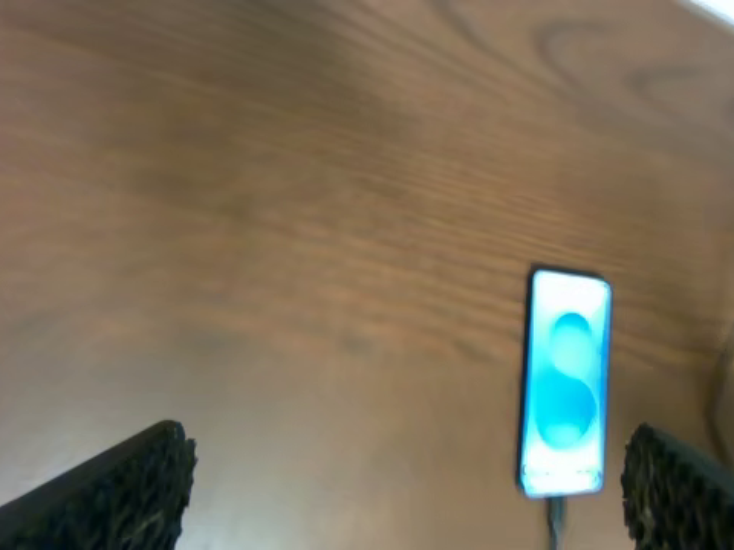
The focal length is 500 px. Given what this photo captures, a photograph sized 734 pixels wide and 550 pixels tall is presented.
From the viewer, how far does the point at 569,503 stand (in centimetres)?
35.2

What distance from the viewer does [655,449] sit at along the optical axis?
0.264ft

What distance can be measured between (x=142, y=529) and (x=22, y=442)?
19.7 cm

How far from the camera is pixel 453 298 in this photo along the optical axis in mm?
326

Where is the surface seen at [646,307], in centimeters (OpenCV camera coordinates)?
(23.3, 2.7, 39.4)

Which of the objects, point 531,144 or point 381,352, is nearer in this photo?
point 381,352

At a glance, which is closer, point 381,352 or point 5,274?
point 5,274

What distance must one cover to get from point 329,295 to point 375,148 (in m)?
0.096

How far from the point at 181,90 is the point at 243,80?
0.034m

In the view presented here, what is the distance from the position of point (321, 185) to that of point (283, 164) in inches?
0.97

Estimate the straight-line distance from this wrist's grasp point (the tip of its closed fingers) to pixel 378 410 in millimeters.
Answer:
213

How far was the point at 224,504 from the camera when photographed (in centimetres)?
26.7

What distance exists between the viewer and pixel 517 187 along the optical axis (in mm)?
351

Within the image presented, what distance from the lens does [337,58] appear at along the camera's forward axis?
0.305 m

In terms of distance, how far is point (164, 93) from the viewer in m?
0.269

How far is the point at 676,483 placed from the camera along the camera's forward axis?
73 mm

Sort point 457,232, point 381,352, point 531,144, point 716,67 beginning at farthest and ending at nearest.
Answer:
point 716,67, point 531,144, point 457,232, point 381,352

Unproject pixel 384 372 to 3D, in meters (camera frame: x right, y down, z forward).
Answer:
(0.011, 0.059, 0.305)

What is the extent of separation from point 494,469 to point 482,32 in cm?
30.6

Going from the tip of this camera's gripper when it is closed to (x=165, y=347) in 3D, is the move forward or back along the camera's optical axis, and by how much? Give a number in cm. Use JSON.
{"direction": "forward", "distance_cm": 16.7}

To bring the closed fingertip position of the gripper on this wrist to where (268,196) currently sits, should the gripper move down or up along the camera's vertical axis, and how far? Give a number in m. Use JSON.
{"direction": "up", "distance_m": 0.078}

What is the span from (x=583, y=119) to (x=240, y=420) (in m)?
0.330

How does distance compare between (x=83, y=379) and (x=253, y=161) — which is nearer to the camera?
(x=83, y=379)

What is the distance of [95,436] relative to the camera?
0.249m

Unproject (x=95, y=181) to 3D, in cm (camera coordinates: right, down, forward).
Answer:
(-13.2, -4.6, 25.5)

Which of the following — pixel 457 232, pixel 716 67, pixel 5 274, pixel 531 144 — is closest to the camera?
pixel 5 274

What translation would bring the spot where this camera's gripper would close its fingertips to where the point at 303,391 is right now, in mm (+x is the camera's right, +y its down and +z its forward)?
(-43, 32, 191)
